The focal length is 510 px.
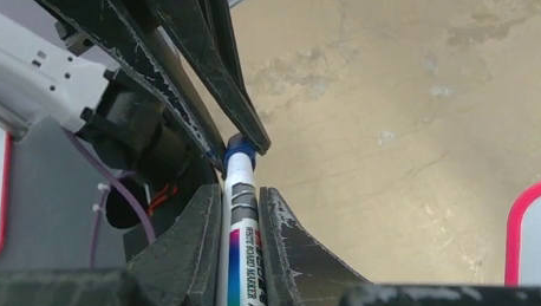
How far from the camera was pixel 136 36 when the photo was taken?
0.170 meters

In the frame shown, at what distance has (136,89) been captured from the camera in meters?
0.516

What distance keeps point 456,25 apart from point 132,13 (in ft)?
1.463

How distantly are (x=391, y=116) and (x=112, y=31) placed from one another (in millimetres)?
388

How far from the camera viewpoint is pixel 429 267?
42.7 cm

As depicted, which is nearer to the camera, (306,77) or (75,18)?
(75,18)

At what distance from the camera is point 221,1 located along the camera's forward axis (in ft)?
0.718

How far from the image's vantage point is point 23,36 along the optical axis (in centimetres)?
46.0

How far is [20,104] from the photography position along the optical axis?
0.802m

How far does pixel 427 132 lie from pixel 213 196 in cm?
39.4

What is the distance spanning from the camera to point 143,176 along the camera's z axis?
0.567 meters

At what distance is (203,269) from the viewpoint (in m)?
0.087

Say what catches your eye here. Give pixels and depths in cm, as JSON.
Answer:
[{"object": "marker", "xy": [245, 292], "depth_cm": 10.0}]

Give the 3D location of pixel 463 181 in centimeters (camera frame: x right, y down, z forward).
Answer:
(16.5, 2.3, 44.9)

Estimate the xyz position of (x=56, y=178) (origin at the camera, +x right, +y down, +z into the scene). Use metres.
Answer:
(-0.300, 0.036, 0.709)

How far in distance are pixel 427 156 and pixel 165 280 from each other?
427 mm

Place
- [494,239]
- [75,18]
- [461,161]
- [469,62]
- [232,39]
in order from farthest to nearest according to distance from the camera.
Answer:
[469,62], [461,161], [494,239], [232,39], [75,18]

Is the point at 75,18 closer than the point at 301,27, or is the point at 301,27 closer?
the point at 75,18
